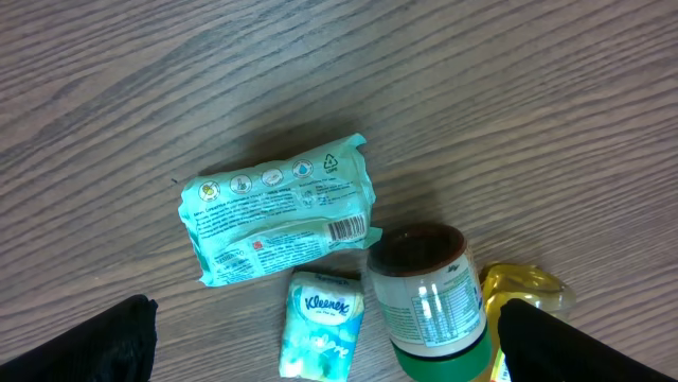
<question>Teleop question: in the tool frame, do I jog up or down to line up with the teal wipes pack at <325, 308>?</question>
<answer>Down.</answer>
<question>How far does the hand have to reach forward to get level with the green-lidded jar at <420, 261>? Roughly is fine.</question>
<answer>10cm.</answer>
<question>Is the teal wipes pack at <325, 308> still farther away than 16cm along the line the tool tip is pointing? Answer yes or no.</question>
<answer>No.</answer>
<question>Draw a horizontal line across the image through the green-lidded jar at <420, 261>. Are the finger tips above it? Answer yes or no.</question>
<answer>No.</answer>
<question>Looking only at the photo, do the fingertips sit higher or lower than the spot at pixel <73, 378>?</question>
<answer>Higher.</answer>
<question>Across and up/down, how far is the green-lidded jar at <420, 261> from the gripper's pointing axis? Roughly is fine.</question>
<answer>Right: 5cm and down: 5cm.</answer>
